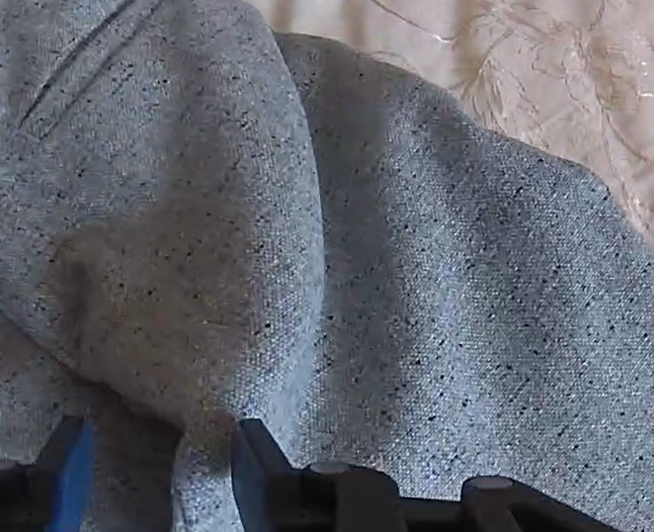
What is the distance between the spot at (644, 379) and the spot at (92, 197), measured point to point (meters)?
0.190m
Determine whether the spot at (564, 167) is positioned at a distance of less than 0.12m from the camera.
No
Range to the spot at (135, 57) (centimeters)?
24.8cm
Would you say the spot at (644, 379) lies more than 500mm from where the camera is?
No
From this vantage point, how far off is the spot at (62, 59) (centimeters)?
24.8cm
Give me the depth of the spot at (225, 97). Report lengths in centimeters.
23.8cm
